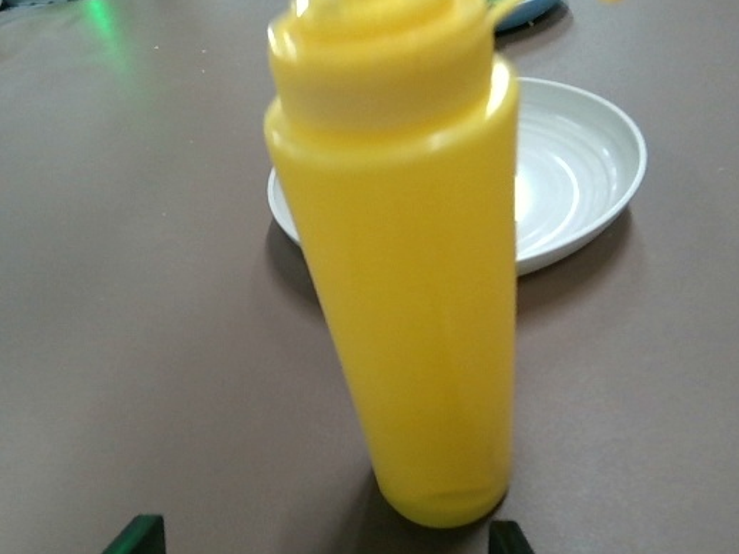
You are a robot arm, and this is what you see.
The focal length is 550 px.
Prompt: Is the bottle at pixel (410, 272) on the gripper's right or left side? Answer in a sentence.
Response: The bottle at pixel (410, 272) lies to the gripper's right.

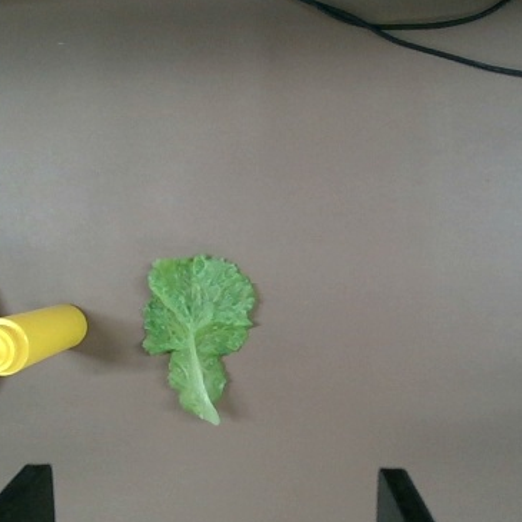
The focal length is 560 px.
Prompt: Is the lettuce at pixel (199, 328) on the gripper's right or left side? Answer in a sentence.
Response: The lettuce at pixel (199, 328) lies to the gripper's left.

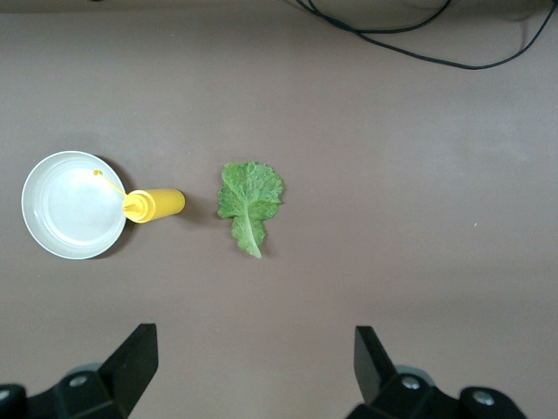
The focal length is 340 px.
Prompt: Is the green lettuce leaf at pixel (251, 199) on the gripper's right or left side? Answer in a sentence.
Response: The green lettuce leaf at pixel (251, 199) lies to the gripper's left.

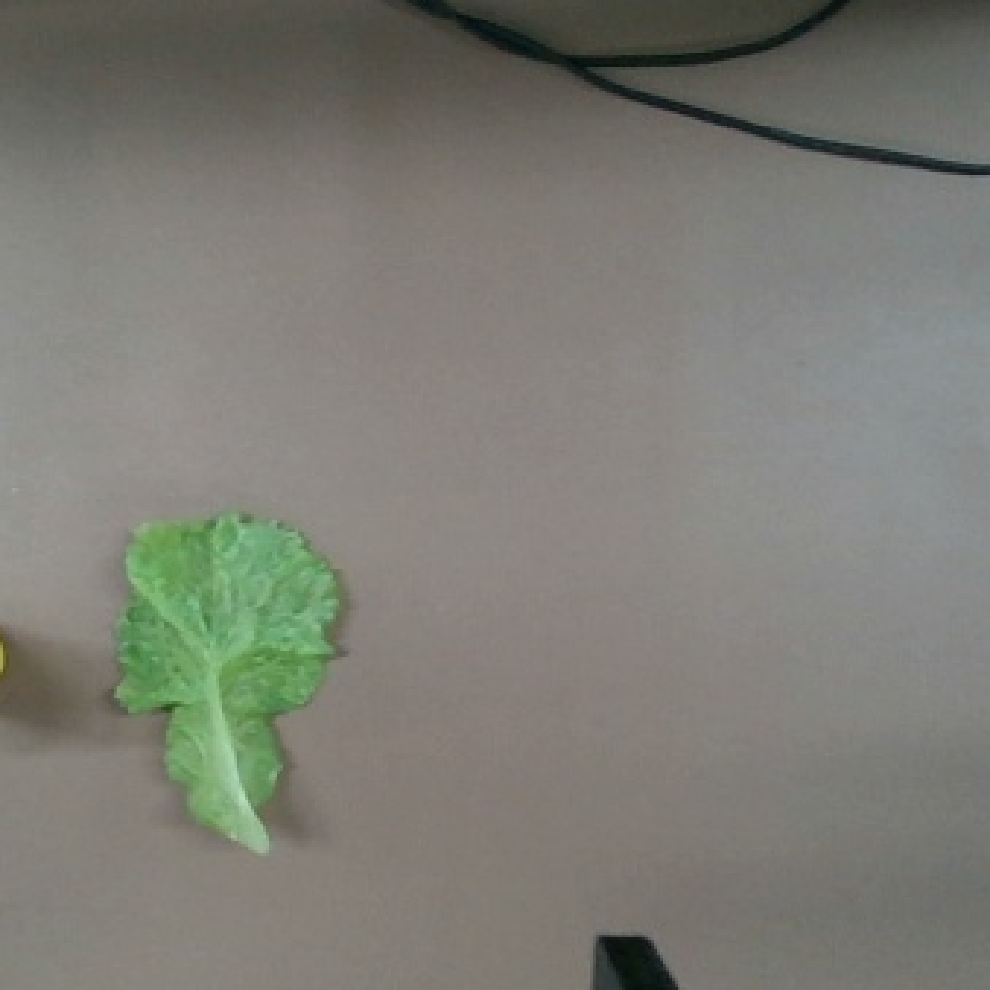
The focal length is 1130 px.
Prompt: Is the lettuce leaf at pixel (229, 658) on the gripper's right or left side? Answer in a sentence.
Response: The lettuce leaf at pixel (229, 658) lies to the gripper's left.

